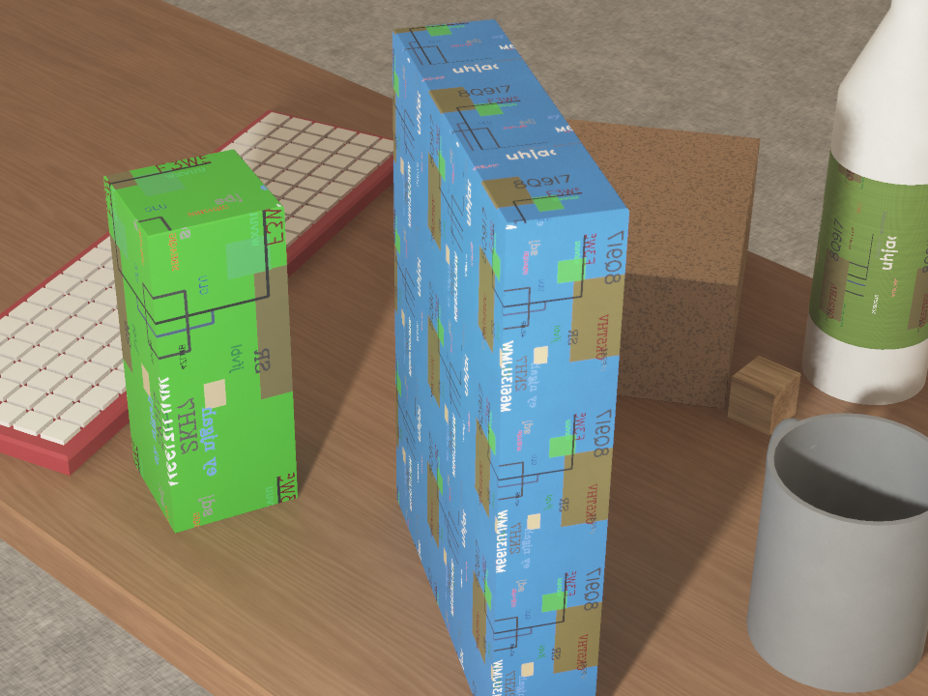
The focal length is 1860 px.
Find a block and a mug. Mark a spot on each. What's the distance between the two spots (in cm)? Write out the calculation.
Block: at (764, 394), depth ≈ 108.0 cm
Mug: at (839, 569), depth ≈ 87.2 cm
Gap across the image ≈ 7.7 cm
Depth gap = 108.0 - 87.2 = 20.8 cm
Straight-line distance = √(gap across the image² + depth gap²) = √(7.7² + 20.8²) = 22.2 cm
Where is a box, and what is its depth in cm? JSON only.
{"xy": [504, 357], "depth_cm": 75.9}
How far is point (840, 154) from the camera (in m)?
1.054
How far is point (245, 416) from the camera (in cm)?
98.9
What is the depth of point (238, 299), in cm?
94.9
